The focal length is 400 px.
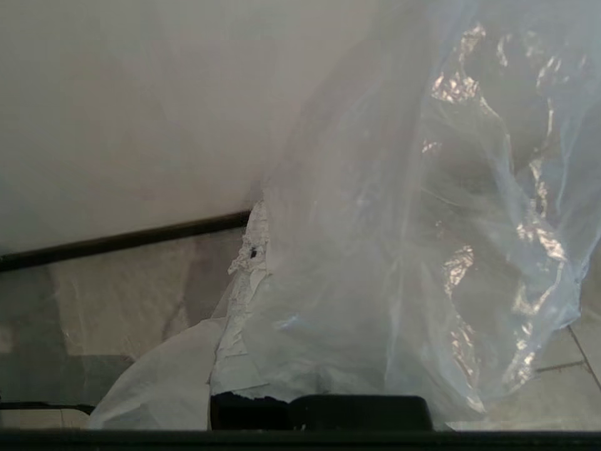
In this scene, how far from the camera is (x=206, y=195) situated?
0.691 metres

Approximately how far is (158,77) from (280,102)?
0.158 meters

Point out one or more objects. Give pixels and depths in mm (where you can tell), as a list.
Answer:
- dark baseboard [66,251]: 744 mm
- white wall [79,106]: 453 mm
- trash bag [423,251]

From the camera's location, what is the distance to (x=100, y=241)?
29.31 inches

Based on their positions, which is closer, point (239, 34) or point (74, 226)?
point (239, 34)

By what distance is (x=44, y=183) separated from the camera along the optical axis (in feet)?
1.824

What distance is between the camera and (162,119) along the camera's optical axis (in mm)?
505

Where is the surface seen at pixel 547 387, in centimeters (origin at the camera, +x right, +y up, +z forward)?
(40.2, -26.5, 69.8)

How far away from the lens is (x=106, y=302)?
2.403 ft

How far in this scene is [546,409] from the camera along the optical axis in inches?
26.88

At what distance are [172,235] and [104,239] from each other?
128 millimetres

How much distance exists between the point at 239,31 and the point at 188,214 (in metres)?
0.391

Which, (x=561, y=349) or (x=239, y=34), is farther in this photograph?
(x=561, y=349)

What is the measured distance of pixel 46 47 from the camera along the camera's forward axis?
1.243ft

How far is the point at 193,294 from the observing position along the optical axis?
2.452ft

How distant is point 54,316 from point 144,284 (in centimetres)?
17.6

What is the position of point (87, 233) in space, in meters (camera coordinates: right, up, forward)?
(-0.393, -0.015, 0.712)

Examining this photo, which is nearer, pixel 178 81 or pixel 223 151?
pixel 178 81
